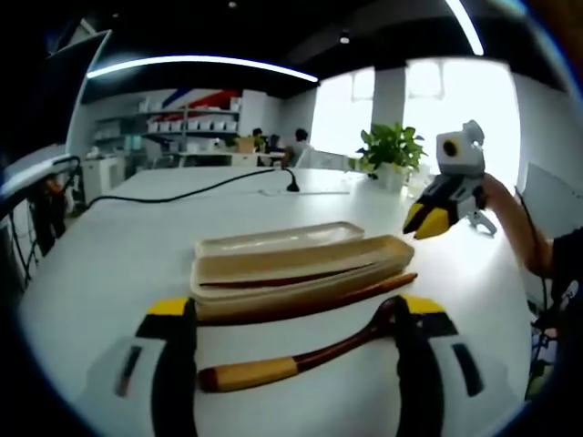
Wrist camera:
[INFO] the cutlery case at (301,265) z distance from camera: 0.186 m
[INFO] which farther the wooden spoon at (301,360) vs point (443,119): point (443,119)
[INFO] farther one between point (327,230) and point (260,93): point (260,93)
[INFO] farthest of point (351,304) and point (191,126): point (191,126)
